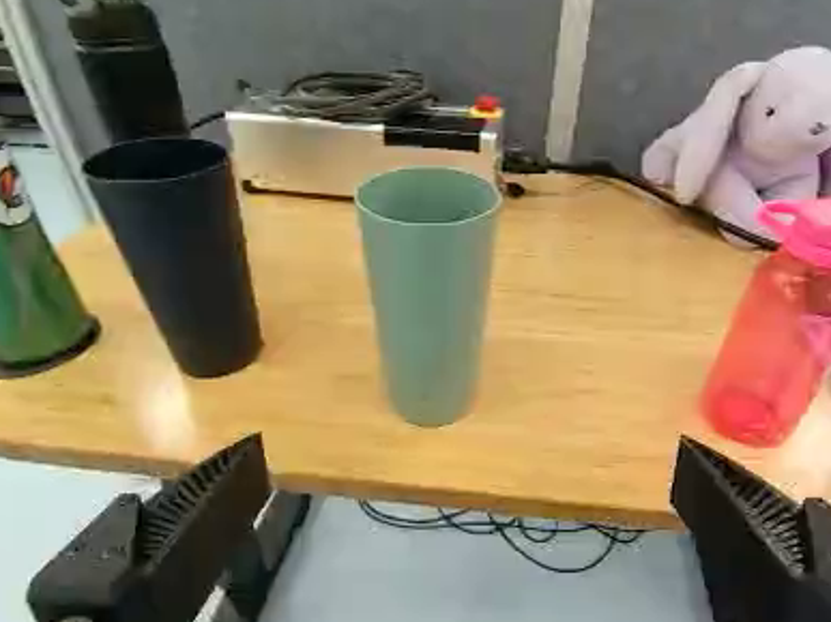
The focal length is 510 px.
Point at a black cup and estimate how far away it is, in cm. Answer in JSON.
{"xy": [179, 260], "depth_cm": 34.0}
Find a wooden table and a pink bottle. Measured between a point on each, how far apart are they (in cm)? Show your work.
Wooden table: at (593, 352), depth ~ 44.9 cm
Pink bottle: at (789, 339), depth ~ 31.9 cm
Difference in the image plane ~ 9.3 cm
Depth difference = 44.9 - 31.9 = 13.0 cm
Distance = sqrt(difference in the image plane**2 + depth difference**2) = sqrt(9.3**2 + 13.0**2) = 16.0 cm
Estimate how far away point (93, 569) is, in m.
0.112
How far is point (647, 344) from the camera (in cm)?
46.2
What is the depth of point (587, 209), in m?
0.692
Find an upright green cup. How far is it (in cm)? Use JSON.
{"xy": [428, 299], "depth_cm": 30.2}
